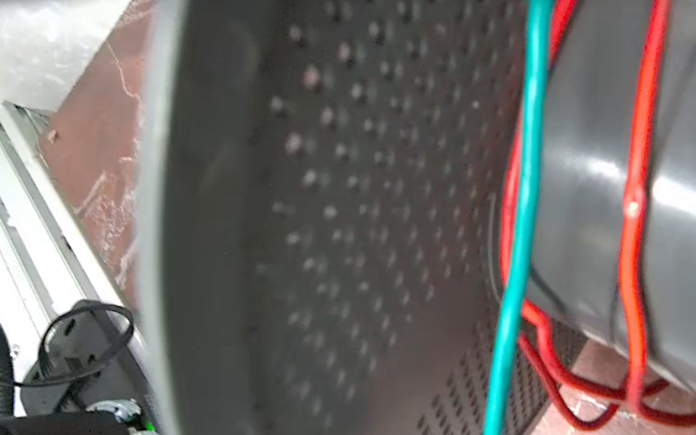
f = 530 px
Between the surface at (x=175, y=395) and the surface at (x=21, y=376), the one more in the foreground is the surface at (x=175, y=395).
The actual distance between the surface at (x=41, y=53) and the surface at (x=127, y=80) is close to 12.9 centimeters.
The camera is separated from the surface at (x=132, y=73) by 41.7 centimeters.
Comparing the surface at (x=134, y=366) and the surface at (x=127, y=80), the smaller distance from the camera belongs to the surface at (x=134, y=366).
